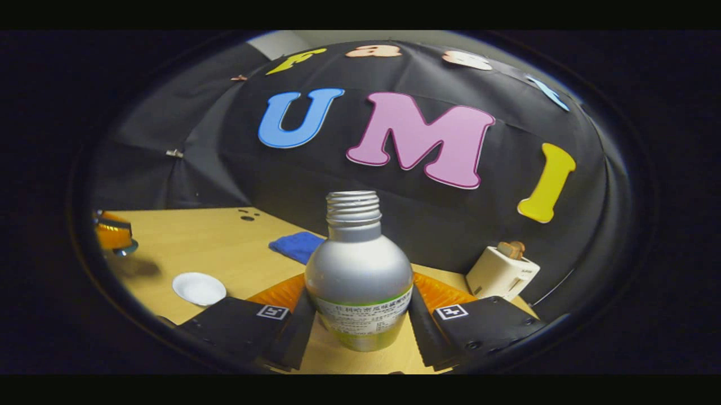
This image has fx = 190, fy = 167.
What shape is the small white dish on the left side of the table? Round and shallow
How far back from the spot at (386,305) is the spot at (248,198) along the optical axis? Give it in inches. 20.3in
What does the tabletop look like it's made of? It seems to be made of light-coloured wood or a wood-look material.
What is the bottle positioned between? The bottle is between the two orange and black fingers of the gripper.
